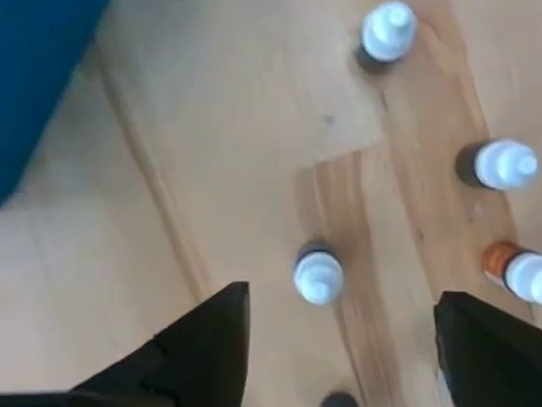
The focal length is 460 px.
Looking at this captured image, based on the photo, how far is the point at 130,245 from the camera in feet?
0.665

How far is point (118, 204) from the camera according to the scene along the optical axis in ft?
0.661

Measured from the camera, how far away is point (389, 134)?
0.625ft

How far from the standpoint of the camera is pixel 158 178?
19.9 cm

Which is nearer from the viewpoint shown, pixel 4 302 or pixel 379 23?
pixel 379 23

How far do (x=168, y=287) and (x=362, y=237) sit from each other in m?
0.088

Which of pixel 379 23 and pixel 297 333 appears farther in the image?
pixel 297 333

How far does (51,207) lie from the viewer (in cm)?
20.4

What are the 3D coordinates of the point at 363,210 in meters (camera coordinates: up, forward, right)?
(-0.003, 0.194, 0.040)

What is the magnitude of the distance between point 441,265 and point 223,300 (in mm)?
131

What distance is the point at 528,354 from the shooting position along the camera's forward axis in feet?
0.222

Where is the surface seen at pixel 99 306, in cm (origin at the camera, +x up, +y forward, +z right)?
(-4.6, 20.6, -7.6)

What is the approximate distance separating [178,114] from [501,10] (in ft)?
0.462

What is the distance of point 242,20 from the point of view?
0.628 feet

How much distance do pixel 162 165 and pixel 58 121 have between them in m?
0.047

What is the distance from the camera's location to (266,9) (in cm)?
19.0

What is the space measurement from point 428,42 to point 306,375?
153 mm

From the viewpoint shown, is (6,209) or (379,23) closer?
(379,23)

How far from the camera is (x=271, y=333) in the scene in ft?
0.661

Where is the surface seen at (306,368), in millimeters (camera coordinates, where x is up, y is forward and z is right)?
(-74, 202, 16)
